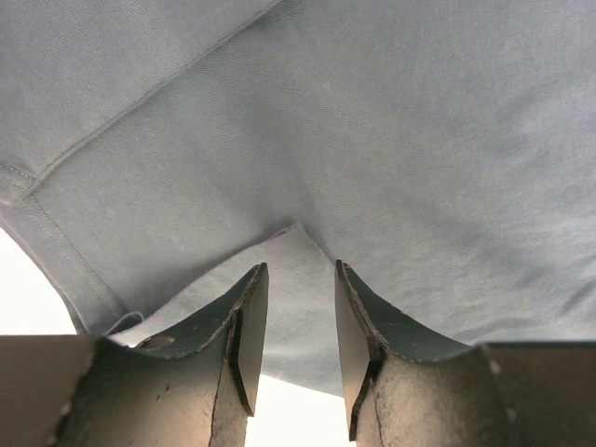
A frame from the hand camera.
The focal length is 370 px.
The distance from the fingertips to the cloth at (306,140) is five centimetres.
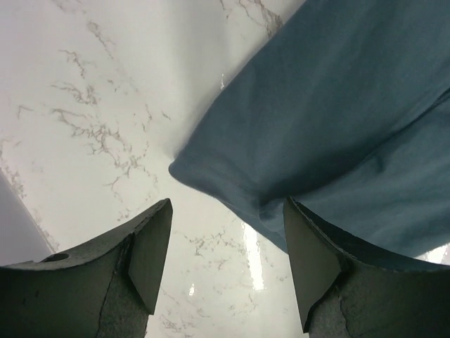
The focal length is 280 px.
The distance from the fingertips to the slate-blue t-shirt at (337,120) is eleven centimetres.
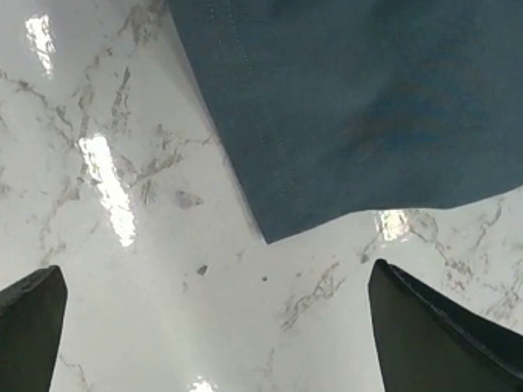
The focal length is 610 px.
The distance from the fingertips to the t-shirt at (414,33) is thirteen centimetres.
